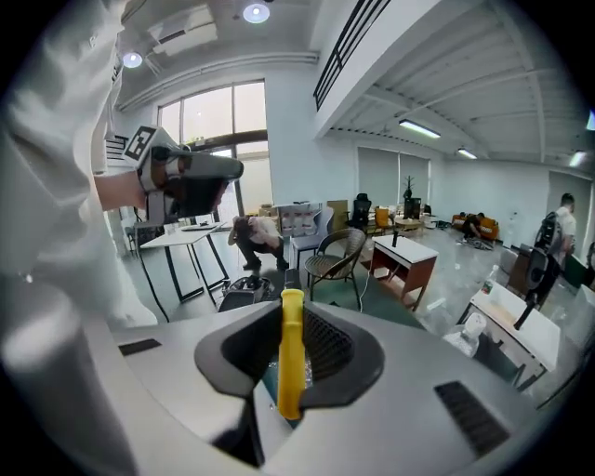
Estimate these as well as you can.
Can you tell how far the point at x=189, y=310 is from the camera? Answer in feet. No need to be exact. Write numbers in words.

Four feet

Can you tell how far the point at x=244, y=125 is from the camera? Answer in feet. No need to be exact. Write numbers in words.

Eleven feet

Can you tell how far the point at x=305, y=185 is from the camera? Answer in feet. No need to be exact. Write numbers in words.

Twelve feet

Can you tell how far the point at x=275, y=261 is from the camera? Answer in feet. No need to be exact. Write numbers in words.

Seven feet

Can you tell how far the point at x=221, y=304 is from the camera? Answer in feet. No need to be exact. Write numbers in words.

Four feet

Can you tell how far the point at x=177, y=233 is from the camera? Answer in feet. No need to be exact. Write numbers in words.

Four feet

